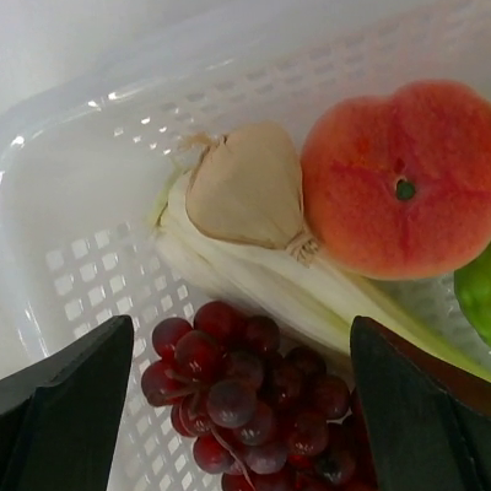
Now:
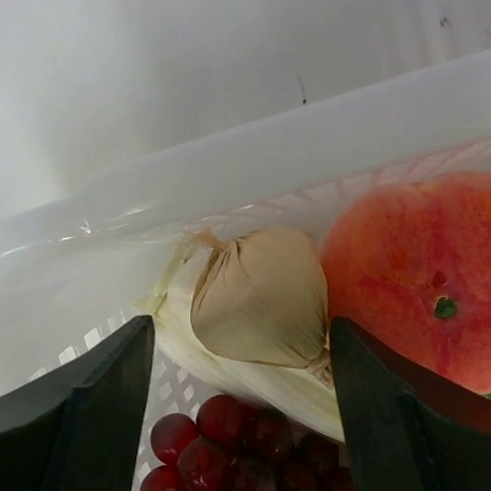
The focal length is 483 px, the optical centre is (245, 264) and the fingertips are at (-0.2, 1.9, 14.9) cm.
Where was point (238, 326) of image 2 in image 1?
[225, 205]
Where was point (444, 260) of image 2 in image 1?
[403, 147]
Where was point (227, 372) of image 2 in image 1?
[220, 274]
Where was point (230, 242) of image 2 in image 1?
[219, 138]
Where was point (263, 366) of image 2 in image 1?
[249, 253]
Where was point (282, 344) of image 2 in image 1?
[263, 219]
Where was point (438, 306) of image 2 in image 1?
[398, 187]
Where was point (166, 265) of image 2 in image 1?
[167, 176]
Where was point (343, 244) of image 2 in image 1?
[316, 140]
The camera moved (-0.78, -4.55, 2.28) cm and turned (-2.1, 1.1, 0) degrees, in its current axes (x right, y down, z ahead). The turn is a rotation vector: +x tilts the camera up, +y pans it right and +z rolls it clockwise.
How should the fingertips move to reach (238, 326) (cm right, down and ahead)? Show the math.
In image 1: (225, 205)
Lens distortion: small
Without the rotation = (225, 205) rotated by (2.1, -1.1, 0) degrees = (216, 187)
Shift in y = 187 - 326 = -139 px
Pixels from centre = 187 - 264 = -77 px
Depth = (focal length * move down - pixels from centre * move ahead) / shift = (483 * (-4.55) - (-77) * 2.28) / (-139) = (-2197.65 - (-175.56)) / (-139) = -2022.09 / (-139) = 14.5 cm
Right of the camera = (x - centre x) * depth / focal length = (238 - 245) * 14.5 / 483 = -0.2 cm
Down from the camera = (y - centre y) * depth / focal length = (326 - 264) * 14.5 / 483 = 1.9 cm
Offset = (right, down, depth) - fingertips = (-0.2, 1.9, 14.5) - (-0.2, 1.9, 14.9) = (0.0, 0.0, -0.4) cm
Between the fingers? yes
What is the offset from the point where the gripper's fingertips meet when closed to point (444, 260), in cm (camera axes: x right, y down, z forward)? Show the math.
In image 1: (403, 147)
Lens distortion: small
Without the rotation = (403, 147) rotated by (2.1, -1.1, 0) degrees = (394, 129)
Shift in y = 129 - 260 = -131 px
Pixels from centre = 129 - 264 = -135 px
Depth = (focal length * move down - pixels from centre * move ahead) / shift = (483 * (-4.55) - (-135) * 2.28) / (-131) = (-2197.65 - (-307.8)) / (-131) = -1889.85 / (-131) = 14.4 cm
Right of the camera = (x - centre x) * depth / focal length = (444 - 245) * 14.4 / 483 = 5.9 cm
Down from the camera = (y - centre y) * depth / focal length = (260 - 264) * 14.4 / 483 = -0.1 cm
Offset = (right, down, depth) - fingertips = (5.9, -0.1, 14.4) - (-0.2, 1.9, 14.9) = (6.1, -2.0, -0.5) cm
Between the fingers? no
